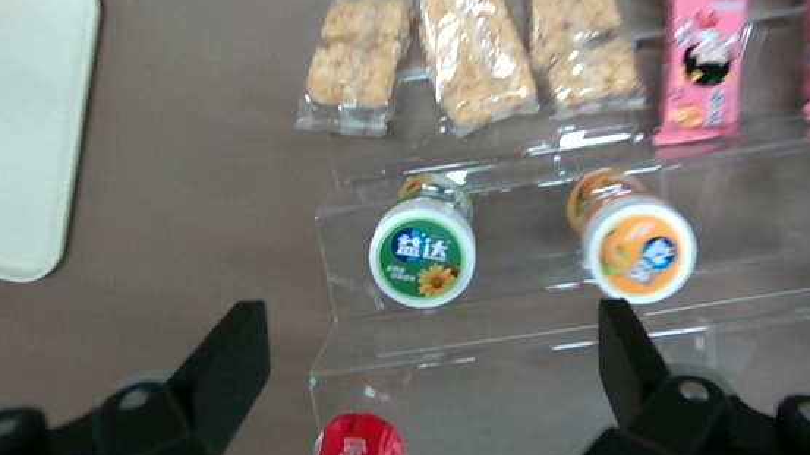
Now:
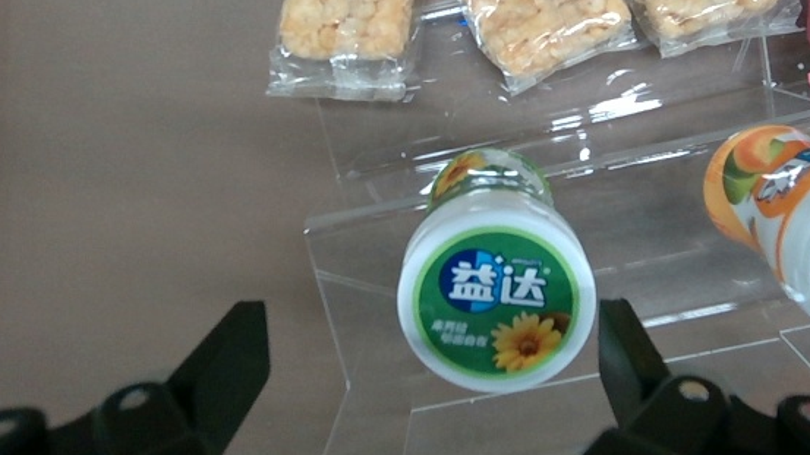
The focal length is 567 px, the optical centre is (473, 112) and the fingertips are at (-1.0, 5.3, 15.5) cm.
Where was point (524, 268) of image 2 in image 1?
[436, 240]
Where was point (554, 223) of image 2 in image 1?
[456, 218]
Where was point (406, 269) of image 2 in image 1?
[374, 238]
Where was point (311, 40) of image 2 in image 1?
[326, 93]
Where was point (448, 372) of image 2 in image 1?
[393, 294]
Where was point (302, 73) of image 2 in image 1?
[319, 114]
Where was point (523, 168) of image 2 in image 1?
[455, 188]
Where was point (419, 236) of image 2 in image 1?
[383, 220]
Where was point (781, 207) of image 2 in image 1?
[588, 218]
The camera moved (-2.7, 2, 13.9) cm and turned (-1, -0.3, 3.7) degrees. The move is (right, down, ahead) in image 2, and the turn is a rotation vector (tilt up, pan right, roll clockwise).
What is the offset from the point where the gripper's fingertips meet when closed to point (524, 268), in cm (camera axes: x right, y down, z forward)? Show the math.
Same point in image 1: (436, 240)
Lens distortion: small
Without the rotation = (436, 240) rotated by (1, 0.3, -3.7) degrees = (447, 232)
Disparity in x = 447 − 524 = -77 px
Pixels from centre = 447 − 473 = -26 px
Depth = (focal length × move right − pixels from centre × move ahead) / disparity = (567 × (-2.7) − (-26) × 13.9) / (-77) = (-1530.9 − (-361.4)) / (-77) = -1169.5 / (-77) = 15.2 cm
Right of the camera = (x − centre x) × depth / focal length = (524 − 473) × 15.2 / 567 = 1.4 cm
Down from the camera = (y − centre y) × depth / focal length = (268 − 112) × 15.2 / 567 = 4.2 cm
From the fingertips = (right, down, depth) − fingertips = (1.4, 4.2, 15.2) − (-1.0, 5.3, 15.5) = (2.4, -1.1, -0.3) cm
Between the fingers? maybe
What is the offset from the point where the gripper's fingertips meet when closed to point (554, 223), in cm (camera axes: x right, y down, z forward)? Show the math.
Same point in image 1: (456, 218)
Lens distortion: small
Without the rotation = (456, 218) rotated by (1, 0.3, -3.7) degrees = (466, 209)
Disparity in x = 466 − 554 = -88 px
Pixels from centre = 466 − 473 = -7 px
Depth = (focal length × move right − pixels from centre × move ahead) / disparity = (567 × (-2.7) − (-7) × 13.9) / (-88) = (-1530.9 − (-97.3)) / (-88) = -1433.6 / (-88) = 16.3 cm
Right of the camera = (x − centre x) × depth / focal length = (554 − 473) × 16.3 / 567 = 2.3 cm
Down from the camera = (y − centre y) × depth / focal length = (223 − 112) × 16.3 / 567 = 3.2 cm
From the fingertips = (right, down, depth) − fingertips = (2.3, 3.2, 16.3) − (-1.0, 5.3, 15.5) = (3.3, -2.1, 0.8) cm
Between the fingers? no
